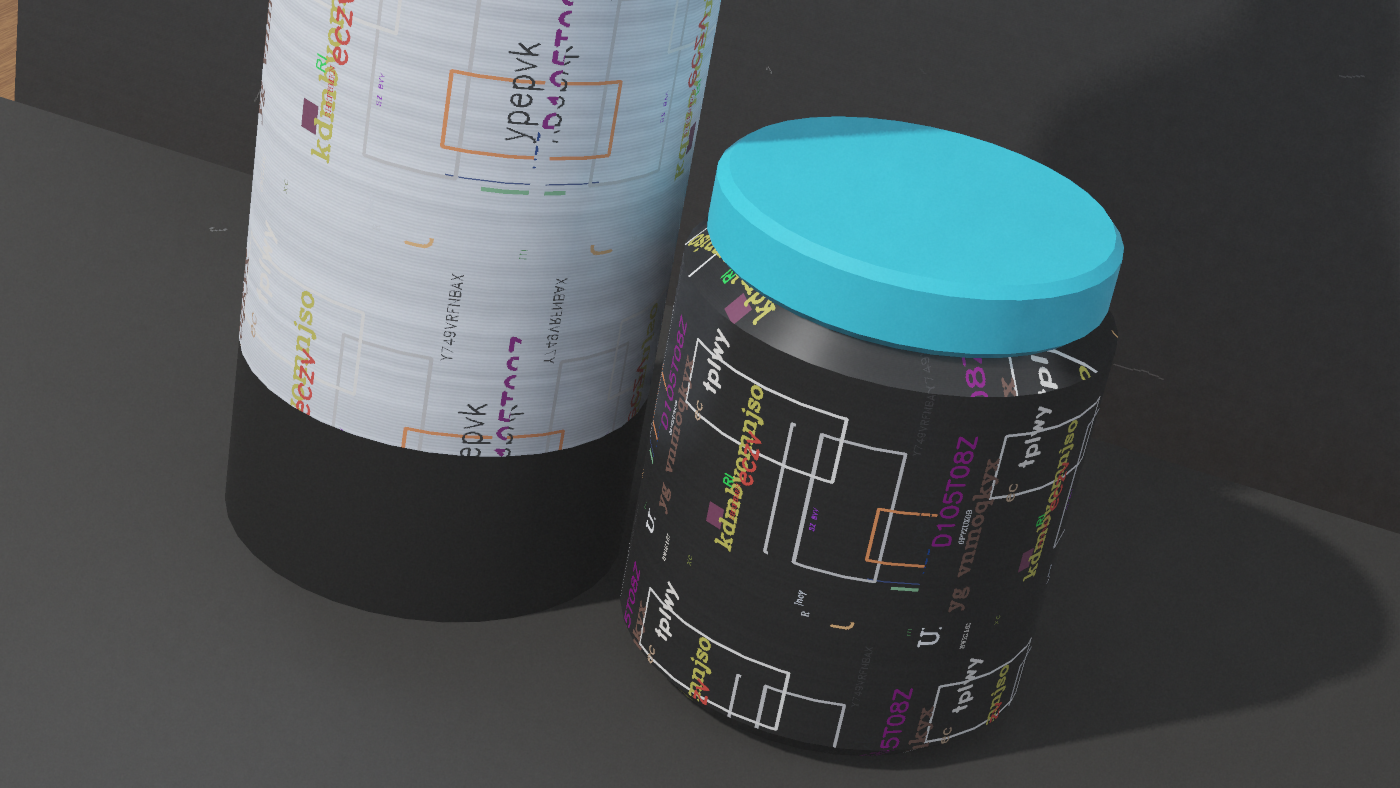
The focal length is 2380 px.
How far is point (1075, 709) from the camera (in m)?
0.502
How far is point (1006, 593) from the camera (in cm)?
46.0
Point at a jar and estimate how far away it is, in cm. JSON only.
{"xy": [869, 432], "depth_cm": 43.2}
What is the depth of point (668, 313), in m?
0.634
